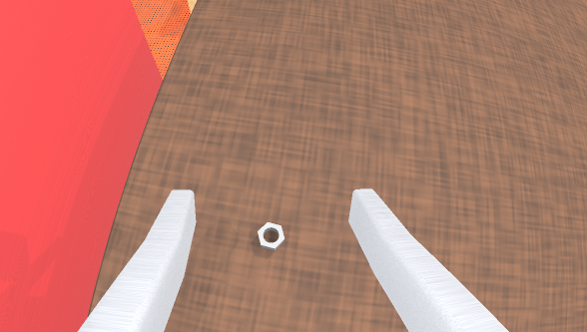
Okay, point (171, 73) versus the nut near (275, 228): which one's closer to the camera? the nut near (275, 228)
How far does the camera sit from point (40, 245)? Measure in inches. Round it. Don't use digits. sixteen inches
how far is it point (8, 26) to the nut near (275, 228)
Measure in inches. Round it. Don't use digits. fifteen inches
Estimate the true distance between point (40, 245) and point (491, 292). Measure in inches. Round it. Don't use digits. twenty-one inches
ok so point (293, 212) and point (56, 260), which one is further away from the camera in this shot point (56, 260)
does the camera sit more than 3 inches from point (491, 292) yes
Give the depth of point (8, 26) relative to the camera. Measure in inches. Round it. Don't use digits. eleven inches
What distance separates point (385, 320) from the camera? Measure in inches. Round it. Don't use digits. seven inches
